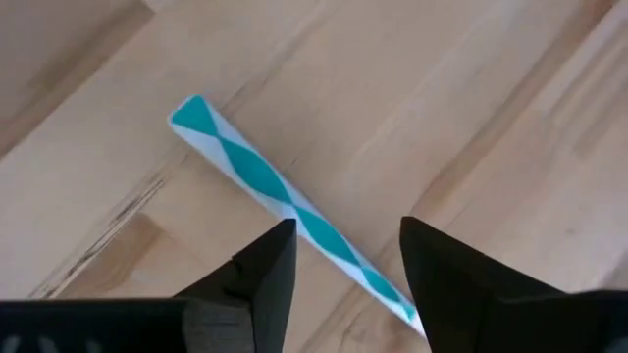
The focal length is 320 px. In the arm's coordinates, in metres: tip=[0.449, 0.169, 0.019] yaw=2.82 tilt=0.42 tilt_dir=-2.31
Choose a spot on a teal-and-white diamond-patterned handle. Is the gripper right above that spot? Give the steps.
Teal-and-white diamond-patterned handle: pixel (286, 200)
Spot straight below the gripper: (338, 224)
Gap right in the image ~ -0.021 m
Gap up in the image ~ 0.010 m
Image right, in the arm's axes = (cos(yaw), sin(yaw)) = (cos(2.82), sin(2.82)) = (-0.949, 0.316)
Image up, in the arm's axes = (-sin(yaw), cos(yaw)) = (-0.316, -0.949)
Move = gap right * image right + gap up * image up = -0.021 * (-0.949, 0.316) + 0.010 * (-0.316, -0.949) = (0.017, -0.016) m
New position = tip + move = (0.449, 0.169) + (0.017, -0.016) = (0.466, 0.153) m
Length of the move = sqrt(0.017**2 + (-0.016)**2) = 0.023 m
Lined up (within 0.02 m)? 0.023 >= 0.02, so no
